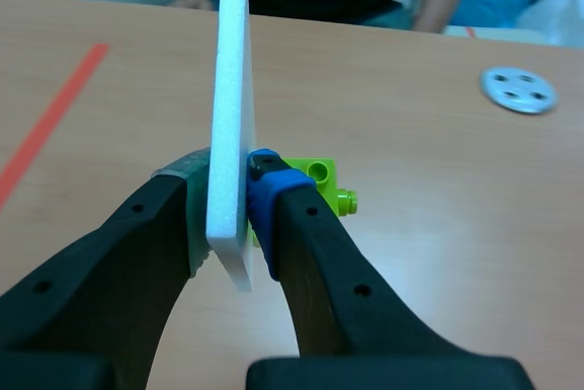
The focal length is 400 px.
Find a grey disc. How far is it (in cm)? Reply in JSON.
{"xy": [518, 89], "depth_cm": 44.8}
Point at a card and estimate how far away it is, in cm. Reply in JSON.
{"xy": [230, 117], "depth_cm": 10.2}
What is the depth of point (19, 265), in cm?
29.9
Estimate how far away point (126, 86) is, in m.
0.43
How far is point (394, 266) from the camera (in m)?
0.31
